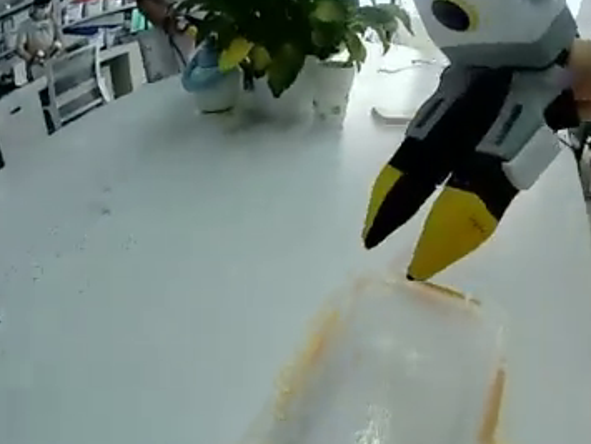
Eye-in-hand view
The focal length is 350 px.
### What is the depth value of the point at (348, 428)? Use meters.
0.21 m.

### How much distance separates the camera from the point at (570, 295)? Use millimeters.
294 mm.

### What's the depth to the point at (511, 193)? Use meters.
0.14 m.

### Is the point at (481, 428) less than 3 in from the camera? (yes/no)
No.

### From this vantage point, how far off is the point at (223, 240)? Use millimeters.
377 mm.

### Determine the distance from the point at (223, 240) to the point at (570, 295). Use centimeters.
39 cm.

